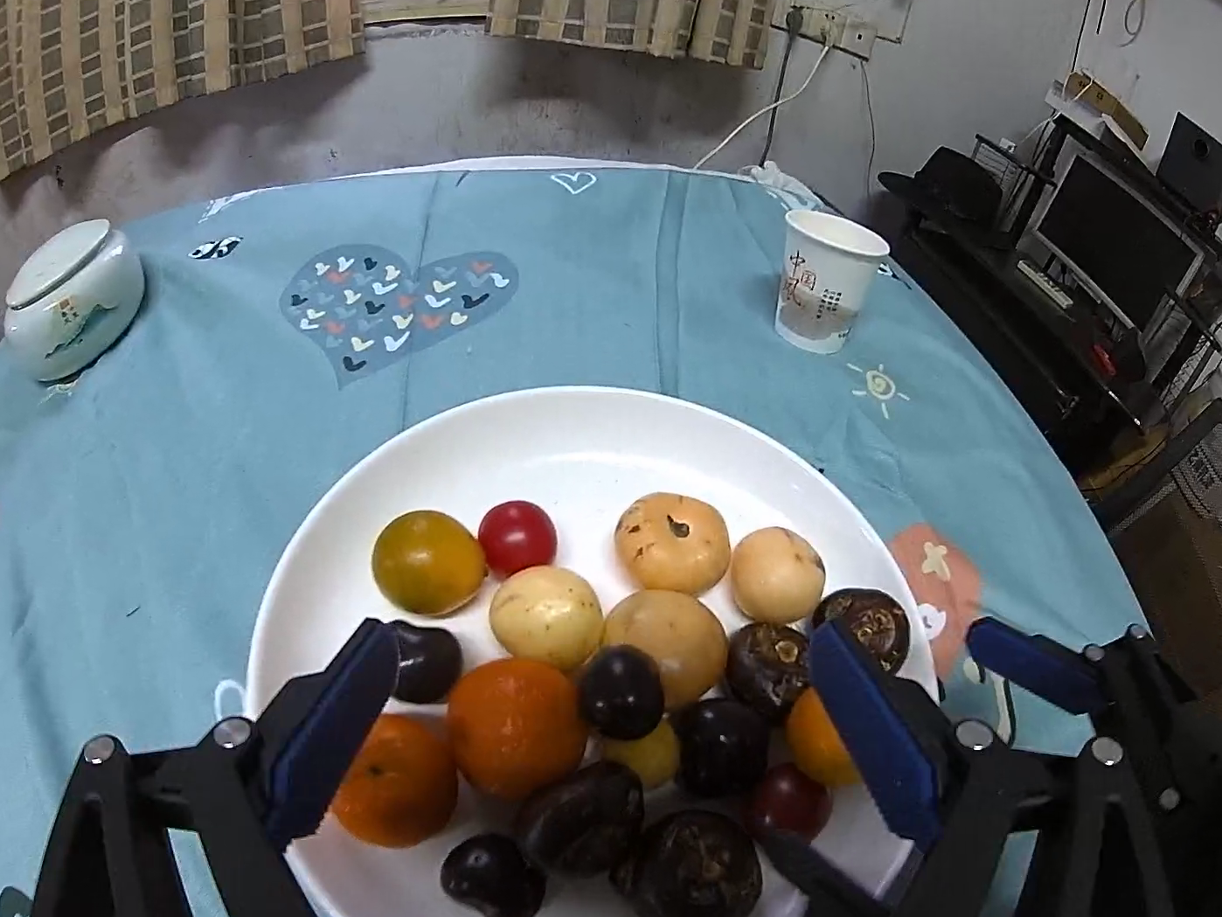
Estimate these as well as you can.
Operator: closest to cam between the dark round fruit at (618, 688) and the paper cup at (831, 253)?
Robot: the dark round fruit
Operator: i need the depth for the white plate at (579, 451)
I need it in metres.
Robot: 0.239 metres
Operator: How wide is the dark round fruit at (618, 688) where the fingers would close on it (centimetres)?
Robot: 2.4 centimetres
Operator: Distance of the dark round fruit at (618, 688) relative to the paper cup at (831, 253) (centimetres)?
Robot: 27.3 centimetres
